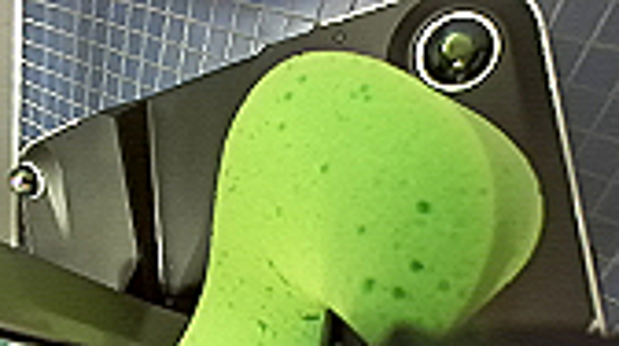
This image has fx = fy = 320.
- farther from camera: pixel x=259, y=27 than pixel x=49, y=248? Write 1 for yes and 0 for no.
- 1
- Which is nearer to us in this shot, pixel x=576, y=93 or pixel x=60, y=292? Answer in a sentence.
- Out of pixel x=576, y=93 and pixel x=60, y=292, closest to the camera is pixel x=60, y=292.
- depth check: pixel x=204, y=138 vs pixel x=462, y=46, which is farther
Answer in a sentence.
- Seen from the camera, of pixel x=204, y=138 and pixel x=462, y=46 the further one is pixel x=204, y=138.
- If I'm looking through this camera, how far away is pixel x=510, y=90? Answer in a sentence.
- Seen from the camera, pixel x=510, y=90 lies at a depth of 22.1 centimetres.
